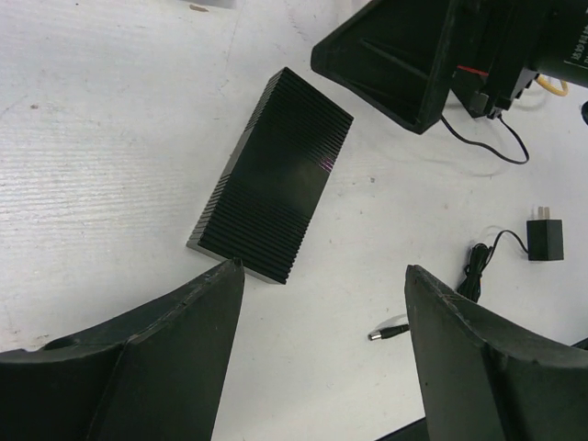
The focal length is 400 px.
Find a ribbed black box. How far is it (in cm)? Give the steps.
Position in the image: (255, 218)
Edge pixels: (233, 155), (320, 193)
Span in pixels = √((320 − 233)² + (193 − 155)²) = 95 px
True span ≈ 6.7 cm
Depth = focal length × true span ÷ span in pixels = 400 × 6.7 ÷ 95 = 28.2 cm
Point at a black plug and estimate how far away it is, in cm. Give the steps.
Position in the image: (545, 229)
Edge pixels: (528, 234), (562, 233)
Span in pixels = √((562 − 528)² + (234 − 233)²) = 34 px
True span ≈ 4.1 cm
Depth = focal length × true span ÷ span in pixels = 400 × 4.1 ÷ 34 = 48.2 cm
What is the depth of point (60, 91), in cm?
22.9
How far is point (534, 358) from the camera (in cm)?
6.3
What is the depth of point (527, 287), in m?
0.47
